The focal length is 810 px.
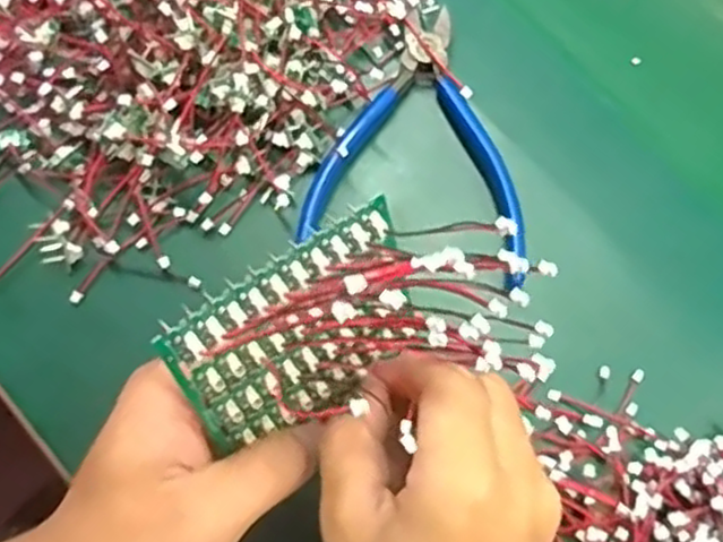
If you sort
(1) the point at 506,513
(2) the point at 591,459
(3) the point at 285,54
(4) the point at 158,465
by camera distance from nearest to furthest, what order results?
(1) the point at 506,513
(4) the point at 158,465
(2) the point at 591,459
(3) the point at 285,54

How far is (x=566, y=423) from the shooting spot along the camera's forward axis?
1.104 ft

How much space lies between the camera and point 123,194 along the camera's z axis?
0.372 metres

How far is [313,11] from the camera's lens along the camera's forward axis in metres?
0.380

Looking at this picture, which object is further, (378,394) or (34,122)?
(34,122)

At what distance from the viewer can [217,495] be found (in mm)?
260

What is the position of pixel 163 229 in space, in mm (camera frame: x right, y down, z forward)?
(-89, -19, 374)

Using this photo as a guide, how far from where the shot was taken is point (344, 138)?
37.6cm

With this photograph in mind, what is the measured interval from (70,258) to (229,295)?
15.6cm

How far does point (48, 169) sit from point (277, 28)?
0.123 meters

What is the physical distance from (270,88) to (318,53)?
0.100ft

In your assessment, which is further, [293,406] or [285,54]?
[285,54]

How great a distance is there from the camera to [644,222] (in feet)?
3.138

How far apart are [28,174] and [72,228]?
0.033 m

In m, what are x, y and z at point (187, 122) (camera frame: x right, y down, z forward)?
(-0.078, -0.066, 0.371)

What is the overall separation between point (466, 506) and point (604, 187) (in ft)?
2.740

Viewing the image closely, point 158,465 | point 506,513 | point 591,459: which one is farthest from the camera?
point 591,459

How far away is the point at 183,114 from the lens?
1.211ft

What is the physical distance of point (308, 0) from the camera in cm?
37.9

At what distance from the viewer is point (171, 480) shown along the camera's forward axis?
0.258m

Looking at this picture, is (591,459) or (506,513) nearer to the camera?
(506,513)

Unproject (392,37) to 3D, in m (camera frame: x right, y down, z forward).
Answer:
(0.015, -0.113, 0.396)

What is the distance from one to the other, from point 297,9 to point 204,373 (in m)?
0.196
